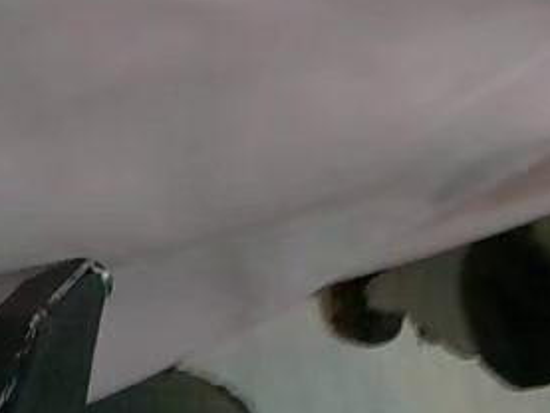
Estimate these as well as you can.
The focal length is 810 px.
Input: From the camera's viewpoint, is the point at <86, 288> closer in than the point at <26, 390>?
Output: No.
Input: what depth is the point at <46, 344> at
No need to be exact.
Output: 89 millimeters.
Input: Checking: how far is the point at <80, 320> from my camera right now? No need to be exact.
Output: 100 millimeters.
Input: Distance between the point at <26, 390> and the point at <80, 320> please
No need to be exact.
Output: 19 millimeters.
